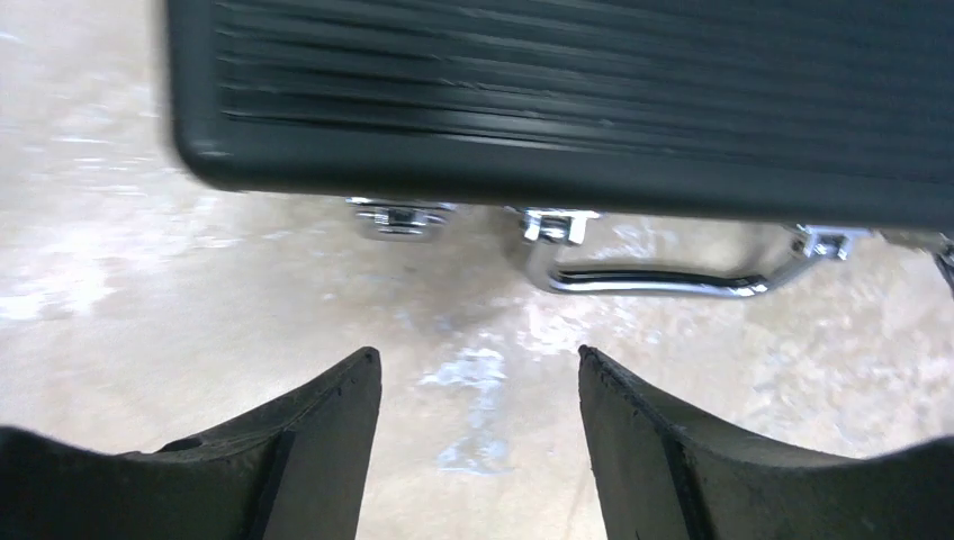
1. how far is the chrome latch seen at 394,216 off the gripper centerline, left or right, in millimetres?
Left by 23 mm
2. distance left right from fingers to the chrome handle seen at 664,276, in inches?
Right by 2.9 in
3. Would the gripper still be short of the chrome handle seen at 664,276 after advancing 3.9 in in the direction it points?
No
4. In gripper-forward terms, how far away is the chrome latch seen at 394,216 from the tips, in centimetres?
About 1.9 cm
